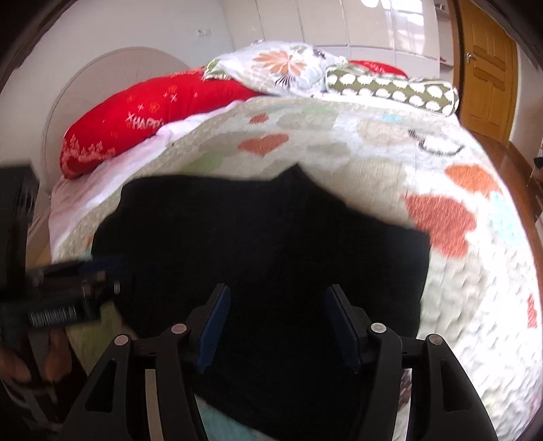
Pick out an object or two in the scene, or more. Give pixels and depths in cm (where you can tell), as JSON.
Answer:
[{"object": "floral pillow", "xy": [288, 68], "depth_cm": 53.2}, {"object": "bed", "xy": [457, 305]}, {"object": "white wall", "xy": [135, 26]}, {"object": "pale rounded headboard", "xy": [101, 78]}, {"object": "brown wooden floor", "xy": [519, 163]}]

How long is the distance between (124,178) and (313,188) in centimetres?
47.1

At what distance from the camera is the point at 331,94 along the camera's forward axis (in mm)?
519

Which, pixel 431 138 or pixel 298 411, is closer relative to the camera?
pixel 298 411

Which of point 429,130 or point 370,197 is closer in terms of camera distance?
point 370,197

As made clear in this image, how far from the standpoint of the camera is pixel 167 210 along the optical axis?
0.733ft

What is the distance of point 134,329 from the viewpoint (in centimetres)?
14.8

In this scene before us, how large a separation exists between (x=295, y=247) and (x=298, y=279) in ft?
0.09

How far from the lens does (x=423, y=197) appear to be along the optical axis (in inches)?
7.43

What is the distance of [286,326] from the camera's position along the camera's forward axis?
0.13 metres

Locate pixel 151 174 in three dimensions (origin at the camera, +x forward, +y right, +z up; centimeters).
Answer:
(38.0, -26.7, 12.8)

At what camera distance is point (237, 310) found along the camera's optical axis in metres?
0.14

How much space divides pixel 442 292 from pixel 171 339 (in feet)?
0.60

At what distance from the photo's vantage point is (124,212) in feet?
0.78

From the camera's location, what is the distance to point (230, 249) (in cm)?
17.6

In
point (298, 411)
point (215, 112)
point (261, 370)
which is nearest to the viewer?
point (298, 411)

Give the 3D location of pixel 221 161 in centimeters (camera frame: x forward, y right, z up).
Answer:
(33.1, -9.1, 12.1)

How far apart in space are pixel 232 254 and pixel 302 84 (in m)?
0.63
